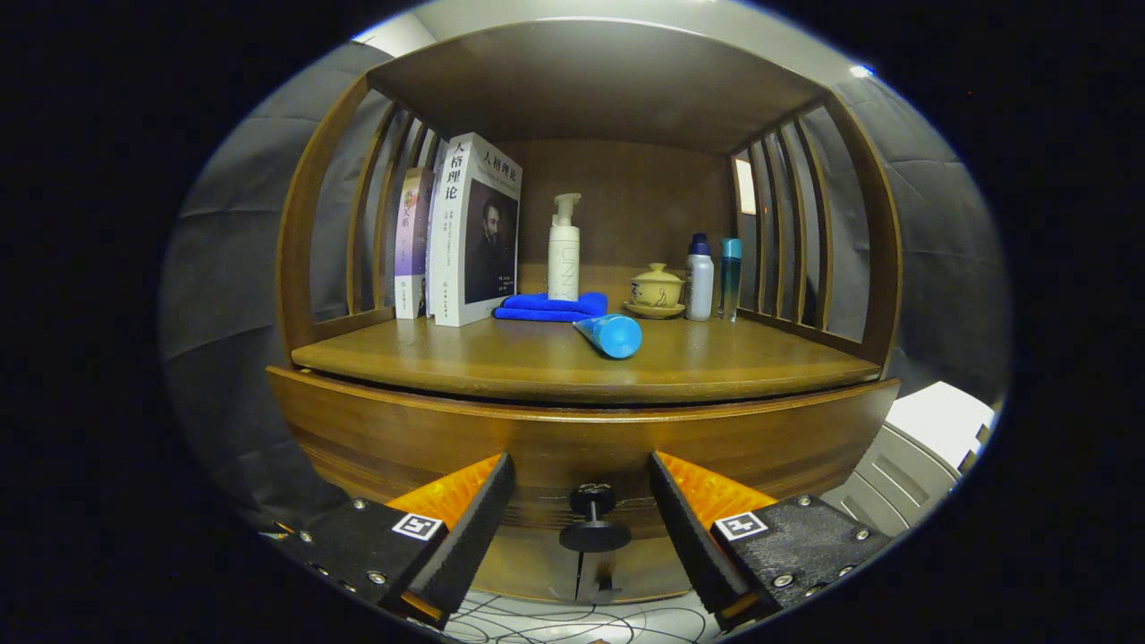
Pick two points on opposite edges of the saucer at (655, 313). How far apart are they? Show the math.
Real span ~ 6.9 cm
Opposite edges: (629, 309), (679, 312)
Span in pixels = sqrt((679 - 629)**2 + (312 - 309)**2) = 50 px
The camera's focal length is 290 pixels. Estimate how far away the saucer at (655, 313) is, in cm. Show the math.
Distance = focal length * real span / span in pixels = 290 * 6.9 / 50 = 40.0 cm
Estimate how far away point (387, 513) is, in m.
0.06
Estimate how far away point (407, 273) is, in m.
0.32
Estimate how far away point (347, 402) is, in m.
0.13
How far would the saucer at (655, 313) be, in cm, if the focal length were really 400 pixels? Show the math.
Distance = focal length * real span / span in pixels = 400 * 6.9 / 50 = 55.2 cm
